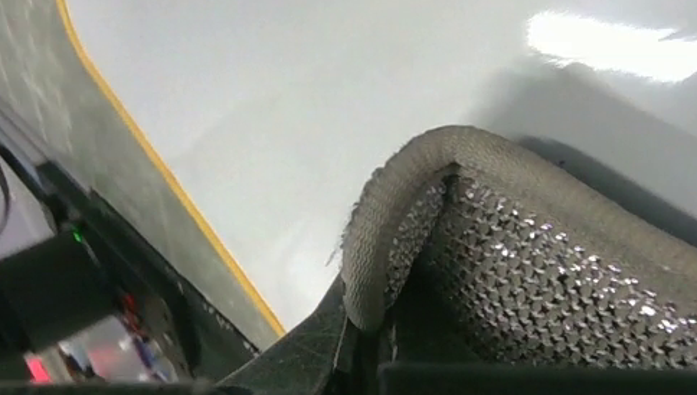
How far off is pixel x=693, y=114 from whoever took this picture? No need to be exact. Don't use digits. Answer: eight centimetres
what depth is the whiteboard at x=365, y=2 at
No need to be exact. Don't use digits. Answer: thirteen centimetres
Distance, the whiteboard at x=365, y=2 to pixel x=579, y=175? No need to be exact. Don't use digits. Answer: six centimetres
Pixel x=3, y=356 vs pixel x=320, y=289: how much deeper into the scene is the first? No need to be exact. Don't use digits. Answer: fifteen centimetres
How far away does pixel x=617, y=78 sit from the point where this was shot? No need to be exact. Don't use digits. Answer: nine centimetres
Give me the depth of the grey textured cloth at x=653, y=319. No need to be exact. Don't use digits. Answer: nine centimetres
Judging from the image, how far is the grey textured cloth at x=653, y=319 from pixel x=336, y=222? No need to be exact. Don't use digits. Answer: ten centimetres
